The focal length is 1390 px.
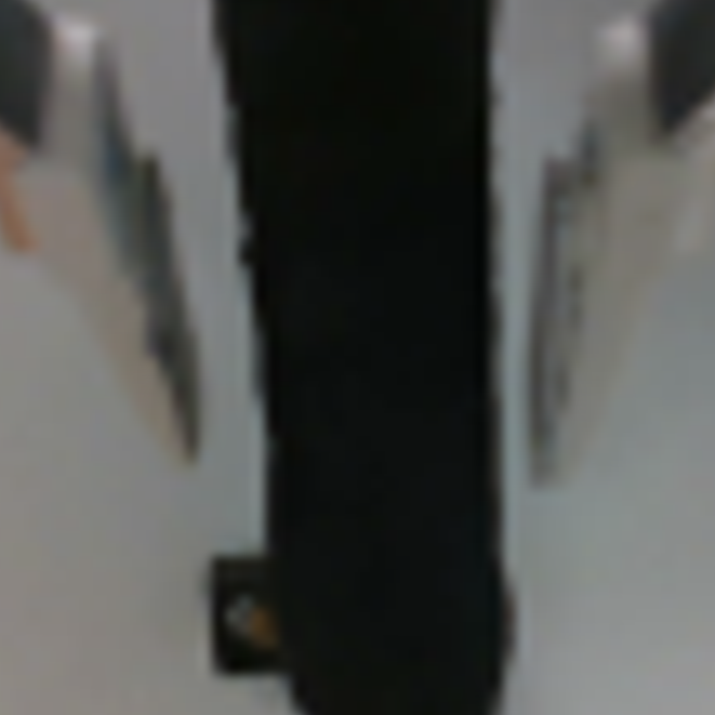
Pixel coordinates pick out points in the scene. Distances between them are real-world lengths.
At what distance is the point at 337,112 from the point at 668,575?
145 millimetres

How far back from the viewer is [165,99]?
0.731ft

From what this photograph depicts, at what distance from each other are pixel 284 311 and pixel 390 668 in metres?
0.049

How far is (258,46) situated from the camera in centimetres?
14.9

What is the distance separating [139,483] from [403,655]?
0.087 metres

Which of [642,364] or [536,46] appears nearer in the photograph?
[536,46]

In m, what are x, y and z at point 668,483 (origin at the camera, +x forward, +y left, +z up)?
(0.254, -0.057, -0.023)

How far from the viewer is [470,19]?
150 millimetres

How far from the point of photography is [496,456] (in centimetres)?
17.5

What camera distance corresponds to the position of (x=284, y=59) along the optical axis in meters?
0.148

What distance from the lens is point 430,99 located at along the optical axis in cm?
15.1

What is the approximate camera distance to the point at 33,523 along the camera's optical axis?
249 millimetres

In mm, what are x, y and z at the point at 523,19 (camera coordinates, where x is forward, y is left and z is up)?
(223, -26, 54)

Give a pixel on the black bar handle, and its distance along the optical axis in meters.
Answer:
(364, 403), 0.161 meters

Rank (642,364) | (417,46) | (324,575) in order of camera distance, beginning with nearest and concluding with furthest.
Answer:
1. (417,46)
2. (324,575)
3. (642,364)

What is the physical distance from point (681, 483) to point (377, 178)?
124 mm

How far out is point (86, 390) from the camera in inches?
9.42

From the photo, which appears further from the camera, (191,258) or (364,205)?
(191,258)
